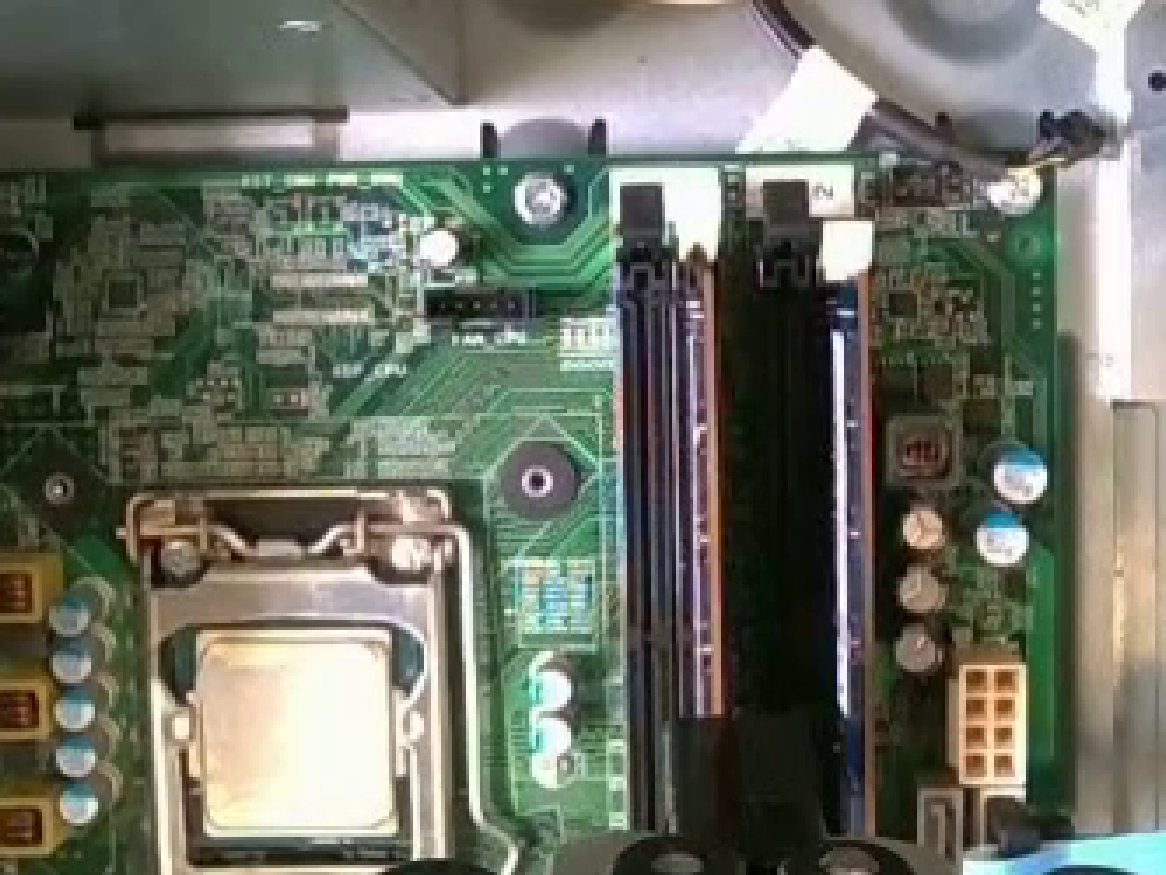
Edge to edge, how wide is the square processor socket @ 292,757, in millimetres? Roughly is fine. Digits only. 31
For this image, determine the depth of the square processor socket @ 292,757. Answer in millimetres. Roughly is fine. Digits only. 212
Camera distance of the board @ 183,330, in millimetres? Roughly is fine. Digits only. 213
